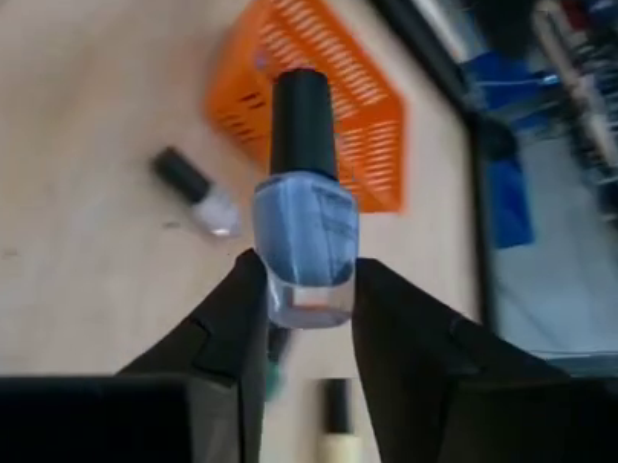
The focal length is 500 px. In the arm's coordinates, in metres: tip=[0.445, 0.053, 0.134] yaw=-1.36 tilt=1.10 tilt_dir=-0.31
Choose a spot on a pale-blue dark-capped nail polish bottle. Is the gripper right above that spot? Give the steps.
Pale-blue dark-capped nail polish bottle: pixel (303, 225)
Where the gripper would land: (47, 358)
Error right in the image: about -0.011 m (as if seen from straight overhead; perspective puts the point's pixel right of the landing spot)
Error up in the image: about 0.005 m
Image right, in the arm's axes = (cos(yaw), sin(yaw)) = (cos(-1.36), sin(-1.36)) = (0.209, -0.978)
Image up, in the arm's axes = (-sin(yaw), cos(yaw)) = (0.978, 0.209)
Move = error right * image right + error up * image up = -0.011 * (0.209, -0.978) + 0.005 * (0.978, 0.209) = (0.003, 0.012) m
Goal = tip + move = (0.445, 0.053) + (0.003, 0.012) = (0.448, 0.065) m
Distance to move = sqrt(0.003^2 + 0.012^2) = 0.012 m
Lined up (within 0.02 m)? 0.012 < 0.02, so yes
